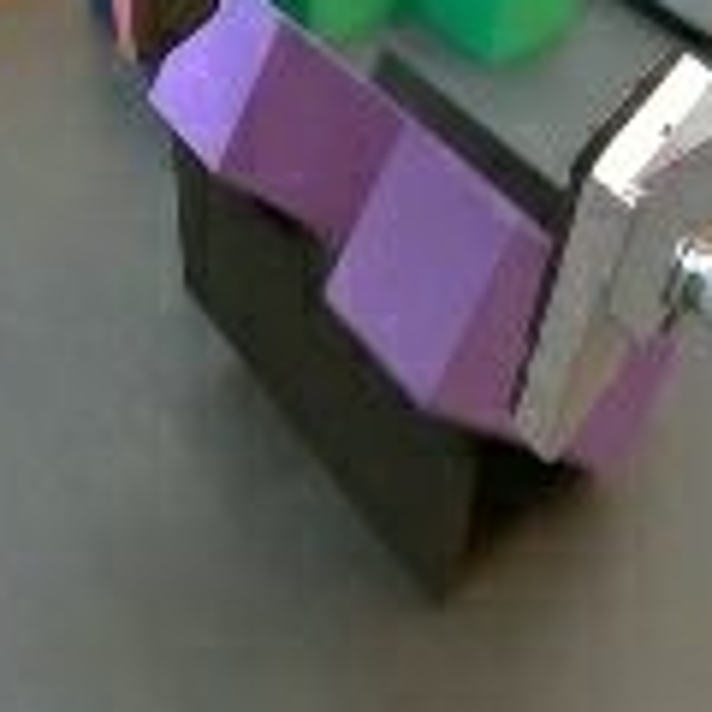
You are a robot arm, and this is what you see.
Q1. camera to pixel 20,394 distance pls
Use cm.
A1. about 26.5 centimetres

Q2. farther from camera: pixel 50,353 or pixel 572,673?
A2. pixel 50,353

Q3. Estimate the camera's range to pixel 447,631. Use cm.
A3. about 22.9 centimetres

